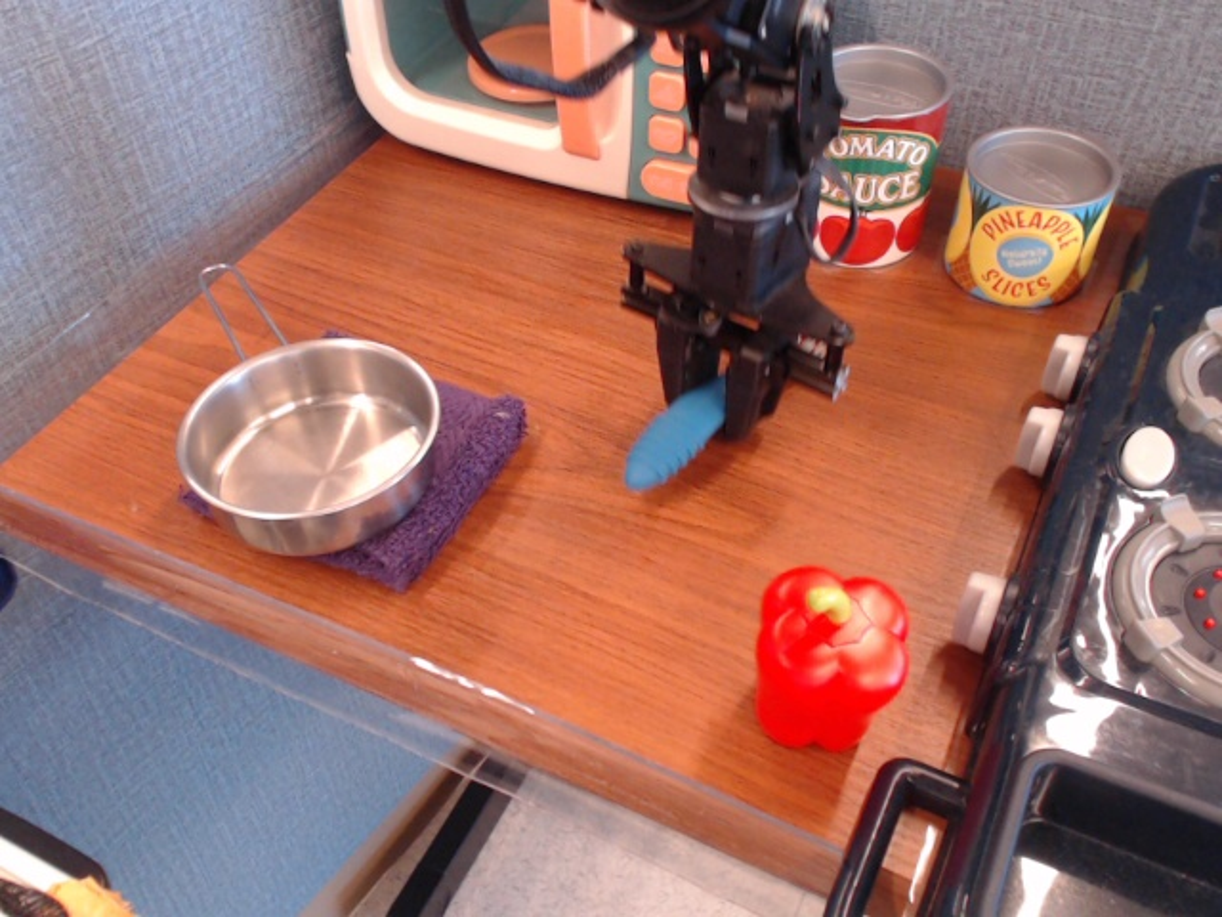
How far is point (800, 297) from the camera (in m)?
0.44
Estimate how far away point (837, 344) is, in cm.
42.6
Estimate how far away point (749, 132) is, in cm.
38.8
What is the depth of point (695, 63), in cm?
39.0
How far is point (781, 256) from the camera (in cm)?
43.7
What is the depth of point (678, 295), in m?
0.46
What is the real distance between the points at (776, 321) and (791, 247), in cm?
3.1
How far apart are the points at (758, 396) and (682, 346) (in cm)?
3.7
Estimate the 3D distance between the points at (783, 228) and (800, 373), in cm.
5.6
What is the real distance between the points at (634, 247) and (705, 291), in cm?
4.1
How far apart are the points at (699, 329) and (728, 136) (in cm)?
9.4
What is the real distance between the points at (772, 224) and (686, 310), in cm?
6.4
